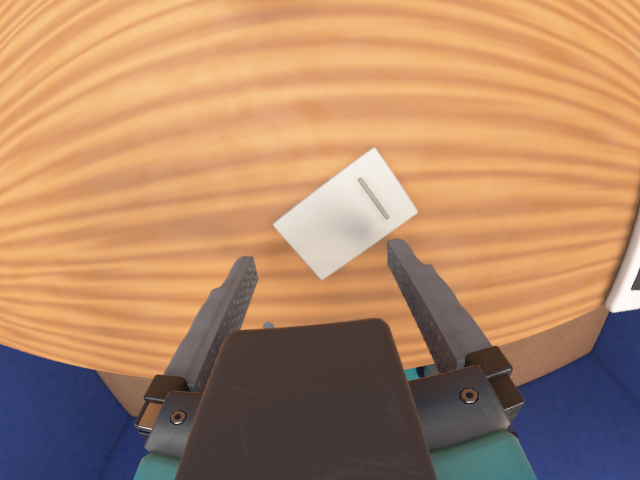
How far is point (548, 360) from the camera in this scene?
1339mm

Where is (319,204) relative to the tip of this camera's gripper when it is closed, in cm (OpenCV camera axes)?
(-0.1, -3.5, 1.2)

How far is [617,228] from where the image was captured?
193 millimetres

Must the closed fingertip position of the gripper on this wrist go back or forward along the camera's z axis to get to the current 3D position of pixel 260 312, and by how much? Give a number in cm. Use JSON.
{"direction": "forward", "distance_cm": 4.7}

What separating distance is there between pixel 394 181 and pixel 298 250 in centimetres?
8.0

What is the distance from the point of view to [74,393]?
1057 millimetres

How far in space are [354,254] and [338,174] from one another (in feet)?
0.187

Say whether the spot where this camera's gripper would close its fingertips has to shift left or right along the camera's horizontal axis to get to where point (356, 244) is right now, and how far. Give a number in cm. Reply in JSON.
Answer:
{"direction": "right", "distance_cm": 2.5}

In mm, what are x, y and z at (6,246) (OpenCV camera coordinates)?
(-395, 8, 190)

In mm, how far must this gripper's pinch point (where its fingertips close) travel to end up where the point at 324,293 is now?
49

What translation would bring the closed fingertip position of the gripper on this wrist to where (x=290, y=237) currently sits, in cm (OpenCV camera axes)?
(-2.1, -1.4, 2.0)

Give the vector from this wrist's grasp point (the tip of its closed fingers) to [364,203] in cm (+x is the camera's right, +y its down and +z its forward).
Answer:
(2.9, -3.6, 1.2)

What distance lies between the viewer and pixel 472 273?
0.674 feet

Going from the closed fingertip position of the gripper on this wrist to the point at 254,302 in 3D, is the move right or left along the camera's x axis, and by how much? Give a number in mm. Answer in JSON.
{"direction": "left", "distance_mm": 52}

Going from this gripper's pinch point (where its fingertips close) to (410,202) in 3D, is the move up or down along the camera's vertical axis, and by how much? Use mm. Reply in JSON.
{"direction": "up", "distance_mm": 38}

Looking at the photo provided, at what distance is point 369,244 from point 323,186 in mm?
51

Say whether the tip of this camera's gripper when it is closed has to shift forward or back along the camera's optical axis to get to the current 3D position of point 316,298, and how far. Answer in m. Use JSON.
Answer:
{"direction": "forward", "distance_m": 0.042}

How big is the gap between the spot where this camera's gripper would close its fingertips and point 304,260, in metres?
0.029

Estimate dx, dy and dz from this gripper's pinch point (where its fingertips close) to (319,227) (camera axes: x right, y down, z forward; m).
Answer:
(-0.001, -0.021, 0.018)

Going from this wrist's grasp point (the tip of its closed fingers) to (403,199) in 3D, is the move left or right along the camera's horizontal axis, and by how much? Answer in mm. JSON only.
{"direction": "right", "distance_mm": 55}
